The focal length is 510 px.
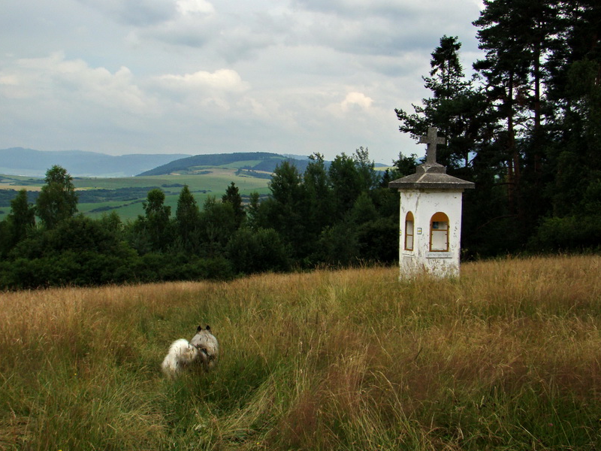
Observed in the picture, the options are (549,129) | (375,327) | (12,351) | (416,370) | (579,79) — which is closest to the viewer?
(416,370)

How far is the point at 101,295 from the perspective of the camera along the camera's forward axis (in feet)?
32.1

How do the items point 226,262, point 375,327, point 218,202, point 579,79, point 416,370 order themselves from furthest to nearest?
point 218,202 > point 226,262 > point 579,79 > point 375,327 > point 416,370

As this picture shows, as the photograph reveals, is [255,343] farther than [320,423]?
Yes

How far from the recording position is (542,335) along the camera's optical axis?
5.07 m

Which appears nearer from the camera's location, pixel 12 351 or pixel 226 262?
pixel 12 351

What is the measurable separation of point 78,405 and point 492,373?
3.05m

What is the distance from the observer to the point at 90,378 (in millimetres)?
4150

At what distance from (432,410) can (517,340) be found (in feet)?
5.77

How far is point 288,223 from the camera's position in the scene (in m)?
58.5

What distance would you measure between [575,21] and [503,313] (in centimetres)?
2396

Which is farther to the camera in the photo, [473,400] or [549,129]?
[549,129]

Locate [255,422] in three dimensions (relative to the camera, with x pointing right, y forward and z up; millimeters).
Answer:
(-323, 3655, -1417)

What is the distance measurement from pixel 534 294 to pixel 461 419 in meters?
3.87

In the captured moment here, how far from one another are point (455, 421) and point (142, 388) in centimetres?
255

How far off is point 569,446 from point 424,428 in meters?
0.85

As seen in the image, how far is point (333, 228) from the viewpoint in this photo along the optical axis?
54989 mm

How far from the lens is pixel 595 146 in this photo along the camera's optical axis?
2300 cm

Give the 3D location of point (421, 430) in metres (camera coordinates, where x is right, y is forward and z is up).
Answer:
(0.76, 3.21, -1.29)

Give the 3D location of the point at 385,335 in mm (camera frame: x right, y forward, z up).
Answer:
(856, 5134, -1108)

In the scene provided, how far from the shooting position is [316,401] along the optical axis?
357 centimetres

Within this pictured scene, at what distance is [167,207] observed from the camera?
222 ft

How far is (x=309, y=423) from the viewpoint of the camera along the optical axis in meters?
3.37
